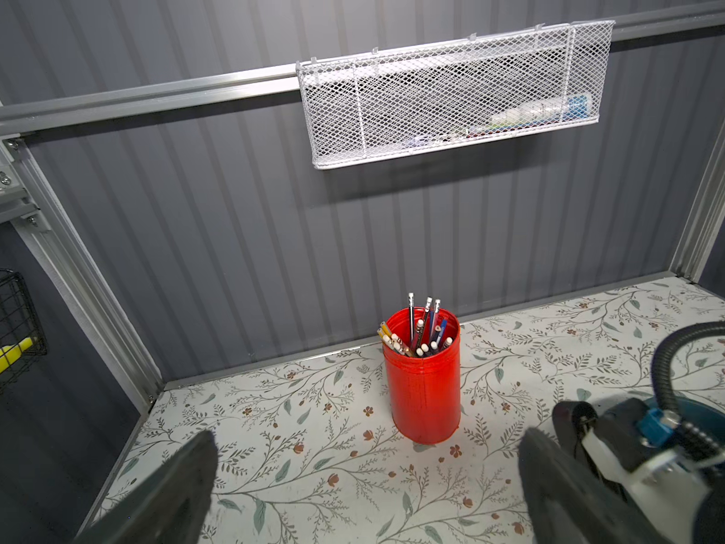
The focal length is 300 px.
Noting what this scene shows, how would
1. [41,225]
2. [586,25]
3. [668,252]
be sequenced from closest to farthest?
[586,25] < [41,225] < [668,252]

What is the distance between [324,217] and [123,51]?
13.39 inches

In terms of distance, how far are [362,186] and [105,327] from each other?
1.702 ft

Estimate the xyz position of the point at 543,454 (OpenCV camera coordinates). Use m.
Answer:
(0.049, 0.046, 0.081)

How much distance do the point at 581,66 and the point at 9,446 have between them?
2.811ft

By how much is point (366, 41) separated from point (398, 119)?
15.0 centimetres

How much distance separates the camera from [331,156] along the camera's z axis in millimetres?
388

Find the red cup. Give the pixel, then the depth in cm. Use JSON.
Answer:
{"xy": [423, 395], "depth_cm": 39.2}

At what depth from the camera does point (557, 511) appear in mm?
77

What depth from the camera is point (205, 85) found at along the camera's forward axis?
0.422 meters

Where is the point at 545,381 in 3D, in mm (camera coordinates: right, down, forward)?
(298, 166, 491)

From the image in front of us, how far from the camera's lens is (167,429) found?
52.9 cm

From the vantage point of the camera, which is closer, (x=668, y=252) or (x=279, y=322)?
(x=279, y=322)

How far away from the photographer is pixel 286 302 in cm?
61.4

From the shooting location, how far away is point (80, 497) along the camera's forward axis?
0.469 meters

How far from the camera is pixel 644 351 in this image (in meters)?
0.508

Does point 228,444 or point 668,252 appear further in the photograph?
point 668,252

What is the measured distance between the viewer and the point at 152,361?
0.630 m
